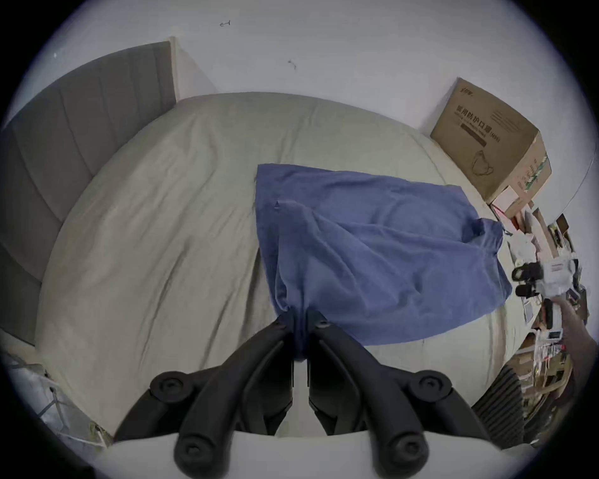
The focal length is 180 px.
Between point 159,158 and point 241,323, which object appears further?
point 159,158

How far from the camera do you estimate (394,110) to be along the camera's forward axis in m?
0.745

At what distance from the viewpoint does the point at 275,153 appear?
34.6cm

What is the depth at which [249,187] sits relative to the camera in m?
0.278

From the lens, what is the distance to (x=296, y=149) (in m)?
0.368

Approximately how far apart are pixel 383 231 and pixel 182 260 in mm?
283

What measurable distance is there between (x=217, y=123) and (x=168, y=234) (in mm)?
392

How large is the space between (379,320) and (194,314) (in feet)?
0.692

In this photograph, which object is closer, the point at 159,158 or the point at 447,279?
the point at 447,279

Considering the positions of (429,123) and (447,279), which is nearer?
(447,279)

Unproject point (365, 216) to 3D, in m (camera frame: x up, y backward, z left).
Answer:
(0.038, -0.273, -0.106)

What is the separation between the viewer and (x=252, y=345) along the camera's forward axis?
72 millimetres

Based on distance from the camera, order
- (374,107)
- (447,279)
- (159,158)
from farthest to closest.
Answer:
(374,107) → (159,158) → (447,279)

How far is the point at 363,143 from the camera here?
455 mm

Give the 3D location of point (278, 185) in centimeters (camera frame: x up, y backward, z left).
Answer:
(8.9, -28.4, 3.4)

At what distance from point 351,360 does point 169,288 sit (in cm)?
20.8

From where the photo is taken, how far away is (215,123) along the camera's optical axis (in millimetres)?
411

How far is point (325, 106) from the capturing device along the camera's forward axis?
63.6 cm

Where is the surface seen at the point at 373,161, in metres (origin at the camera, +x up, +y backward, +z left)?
(0.195, -0.398, -0.185)

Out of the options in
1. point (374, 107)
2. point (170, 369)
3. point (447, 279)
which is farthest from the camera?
point (374, 107)

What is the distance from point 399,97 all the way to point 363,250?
1.022 metres

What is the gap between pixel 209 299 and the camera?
17.6cm

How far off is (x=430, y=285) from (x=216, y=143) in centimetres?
49.9
